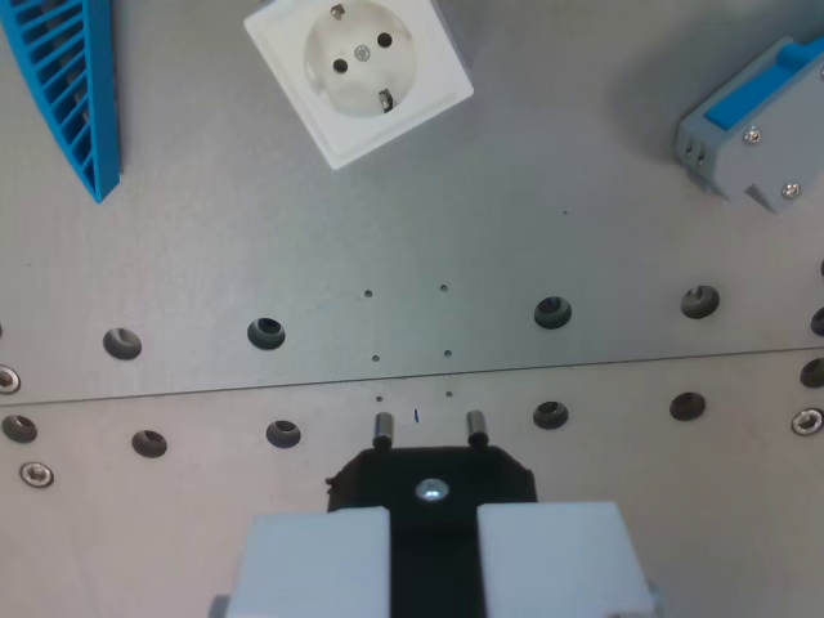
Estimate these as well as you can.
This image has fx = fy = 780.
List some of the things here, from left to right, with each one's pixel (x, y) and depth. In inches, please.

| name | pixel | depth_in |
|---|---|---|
| blue plastic grid part | [62, 49] | 11.6 |
| white power socket | [359, 75] | 11.6 |
| blue plastic grid part | [730, 111] | 12.5 |

